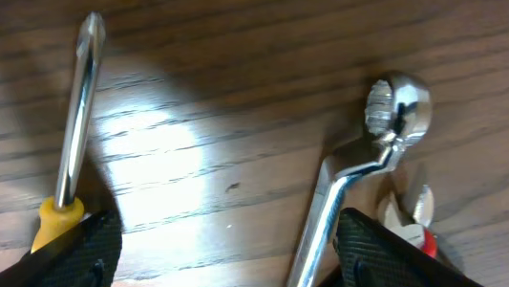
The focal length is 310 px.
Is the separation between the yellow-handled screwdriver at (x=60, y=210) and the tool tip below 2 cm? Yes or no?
no
